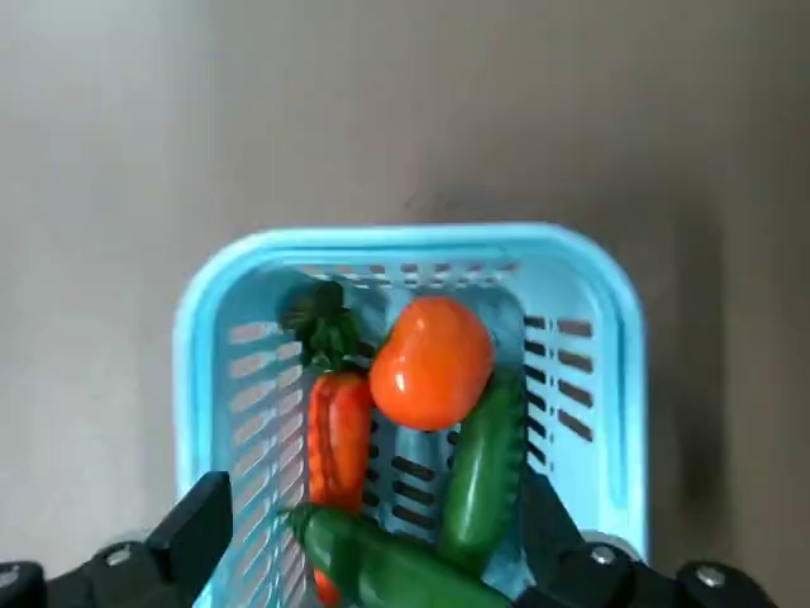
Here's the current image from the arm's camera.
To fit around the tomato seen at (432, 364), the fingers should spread 6.6 cm.
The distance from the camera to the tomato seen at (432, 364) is 27.9 cm.
